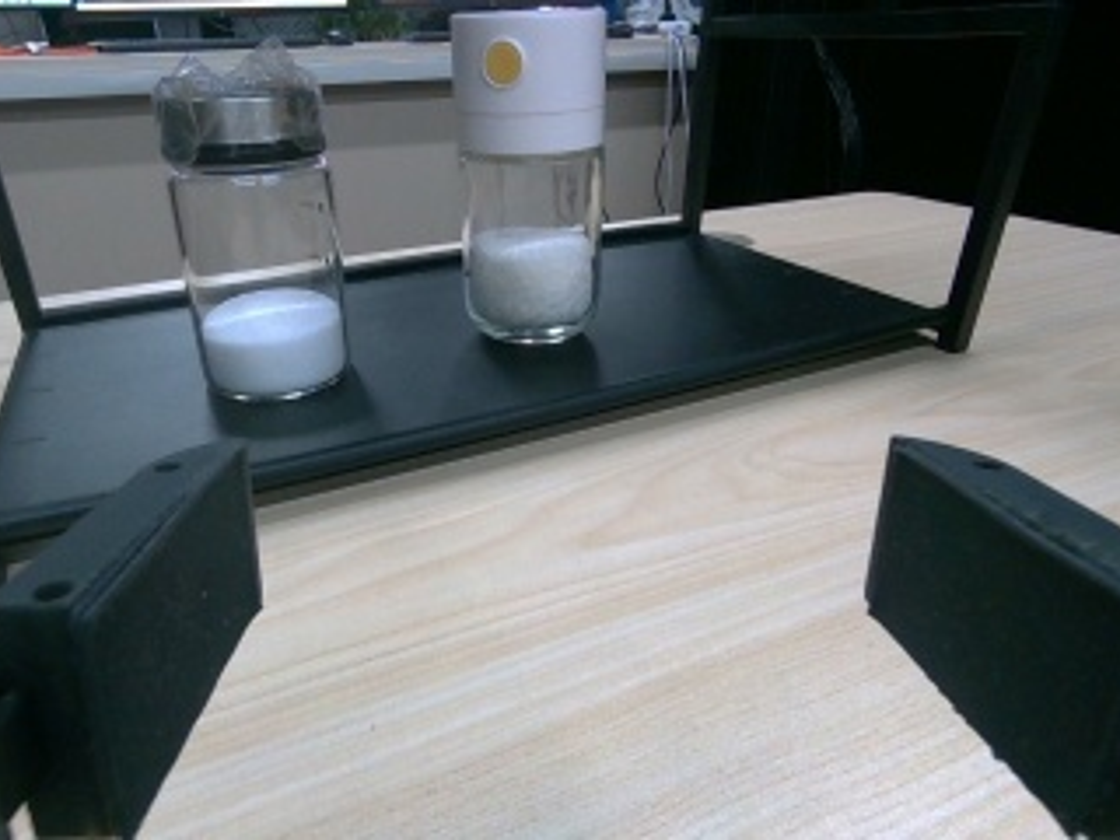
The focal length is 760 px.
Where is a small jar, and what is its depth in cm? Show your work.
Position in the image: (250, 183)
Opposite edges: (236, 97), (284, 398)
Size in the image = √((284 − 236)² + (398 − 97)²) = 305 px
Physical size ≈ 10.4 cm
Depth = focal length × physical size / size in the image = 760 × 10.4 / 305 = 25.9 cm
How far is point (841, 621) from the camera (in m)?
0.190
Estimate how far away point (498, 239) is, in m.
0.306
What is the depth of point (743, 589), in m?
0.201
